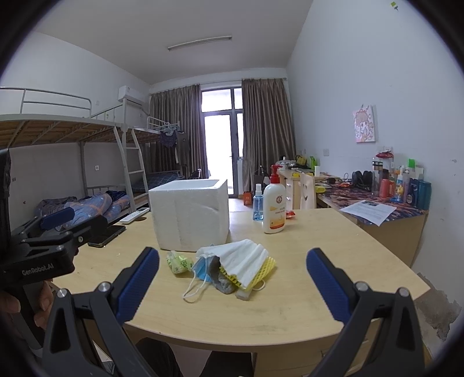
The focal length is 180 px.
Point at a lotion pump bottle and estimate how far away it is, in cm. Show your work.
Pixel: (274, 207)
Opposite edges: (274, 164), (274, 233)
Size in pixels = 233 − 164 = 69 px
True size ≈ 19.7 cm
Distance from the camera = focal length × true size ÷ size in pixels = 180 × 19.7 ÷ 69 = 51.4 cm
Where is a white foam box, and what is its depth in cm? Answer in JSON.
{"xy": [189, 213], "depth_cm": 39.9}
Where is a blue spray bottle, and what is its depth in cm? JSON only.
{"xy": [257, 203], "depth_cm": 61.7}
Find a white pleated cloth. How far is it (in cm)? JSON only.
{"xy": [246, 261], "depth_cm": 29.5}
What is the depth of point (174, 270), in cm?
32.3
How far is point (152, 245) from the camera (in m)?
0.46
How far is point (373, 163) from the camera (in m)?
0.83
